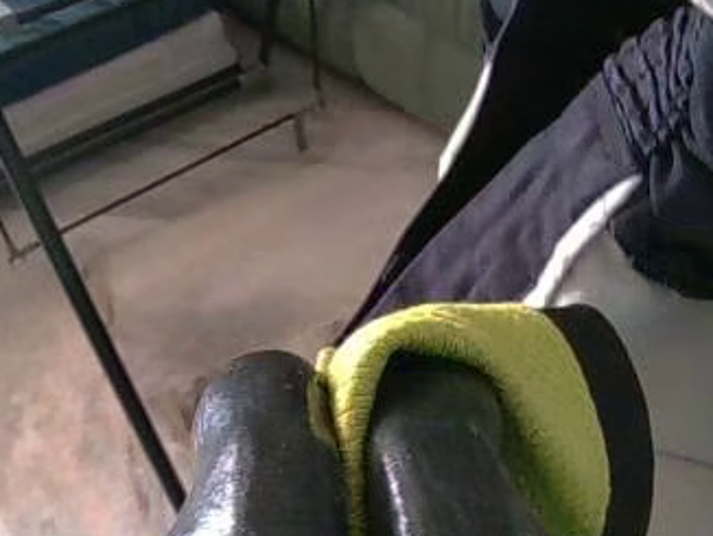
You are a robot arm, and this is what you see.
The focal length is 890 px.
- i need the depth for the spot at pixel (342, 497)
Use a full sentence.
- From the viewpoint of this photo, the spot at pixel (342, 497) is 6.8 centimetres away.
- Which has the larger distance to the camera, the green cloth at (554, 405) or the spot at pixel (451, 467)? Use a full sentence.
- For the green cloth at (554, 405) versus the spot at pixel (451, 467), the deeper object is the green cloth at (554, 405).
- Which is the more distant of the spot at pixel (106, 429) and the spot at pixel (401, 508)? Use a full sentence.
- Of the spot at pixel (106, 429) and the spot at pixel (401, 508), the one with the larger depth is the spot at pixel (106, 429).
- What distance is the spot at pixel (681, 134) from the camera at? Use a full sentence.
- Along the camera's viewing axis, the spot at pixel (681, 134) is 16.9 centimetres out.
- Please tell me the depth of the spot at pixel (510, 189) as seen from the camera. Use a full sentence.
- The spot at pixel (510, 189) is at a depth of 21.3 centimetres.
